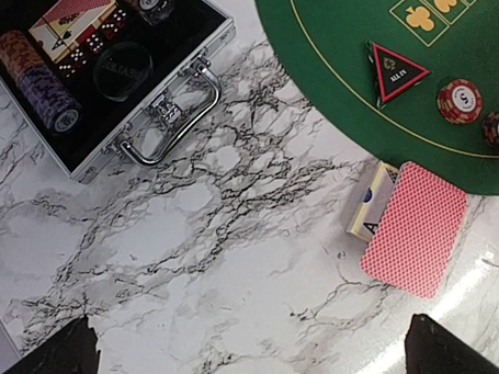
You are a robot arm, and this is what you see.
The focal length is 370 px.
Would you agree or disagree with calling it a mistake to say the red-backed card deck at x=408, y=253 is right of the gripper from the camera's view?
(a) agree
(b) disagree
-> (b)
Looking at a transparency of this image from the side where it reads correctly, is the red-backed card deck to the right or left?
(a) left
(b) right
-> (b)
